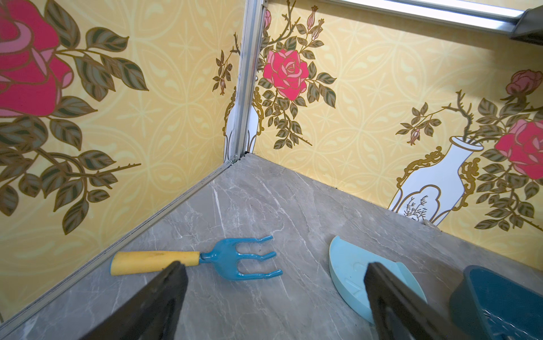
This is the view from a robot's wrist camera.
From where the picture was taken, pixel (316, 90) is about 0.496m away.
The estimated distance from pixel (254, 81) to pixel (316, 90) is 0.176m.
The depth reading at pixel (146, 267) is 0.242m.
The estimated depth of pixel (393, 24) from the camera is 0.399m.
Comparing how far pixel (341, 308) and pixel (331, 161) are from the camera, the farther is pixel (331, 161).
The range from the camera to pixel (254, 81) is 0.536m.
